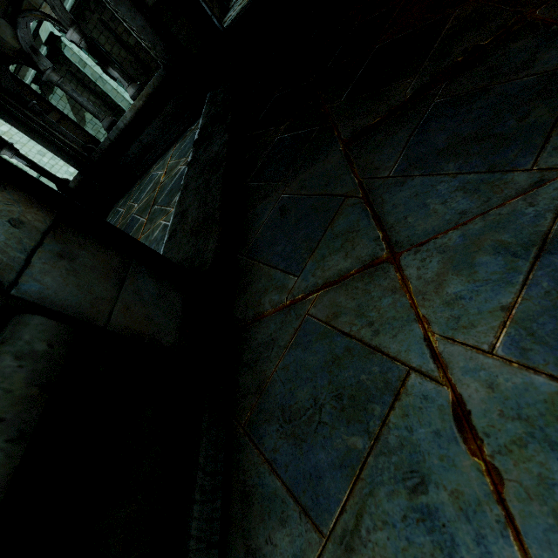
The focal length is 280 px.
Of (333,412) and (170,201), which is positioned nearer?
(333,412)

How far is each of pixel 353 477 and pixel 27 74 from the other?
70.1 ft

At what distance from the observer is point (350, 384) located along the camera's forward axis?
0.99 metres

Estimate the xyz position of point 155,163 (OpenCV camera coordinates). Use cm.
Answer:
(-277, -259, 627)

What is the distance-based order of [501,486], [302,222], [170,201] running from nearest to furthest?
[501,486], [302,222], [170,201]

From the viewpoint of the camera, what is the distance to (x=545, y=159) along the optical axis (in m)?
0.98

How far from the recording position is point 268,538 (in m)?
0.92

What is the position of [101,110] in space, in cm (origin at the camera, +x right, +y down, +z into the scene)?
(-993, -944, 1561)

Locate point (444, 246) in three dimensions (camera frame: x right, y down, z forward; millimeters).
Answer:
(610, -121, 1029)

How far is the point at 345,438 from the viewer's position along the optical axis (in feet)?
3.01

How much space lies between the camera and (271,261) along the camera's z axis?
5.26ft

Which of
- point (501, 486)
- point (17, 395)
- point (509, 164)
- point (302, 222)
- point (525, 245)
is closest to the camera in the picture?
point (501, 486)

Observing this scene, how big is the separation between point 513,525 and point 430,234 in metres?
0.89

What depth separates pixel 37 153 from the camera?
15828 mm

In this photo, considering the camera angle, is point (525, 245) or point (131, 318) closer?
point (525, 245)

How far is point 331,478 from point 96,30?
19.4 meters

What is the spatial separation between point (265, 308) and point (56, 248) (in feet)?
3.01

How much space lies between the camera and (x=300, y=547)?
0.85 metres

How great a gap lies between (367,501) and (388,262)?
808 millimetres

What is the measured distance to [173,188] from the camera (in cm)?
420

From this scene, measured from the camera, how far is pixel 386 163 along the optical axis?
4.85 feet

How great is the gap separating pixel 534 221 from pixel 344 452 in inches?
37.6
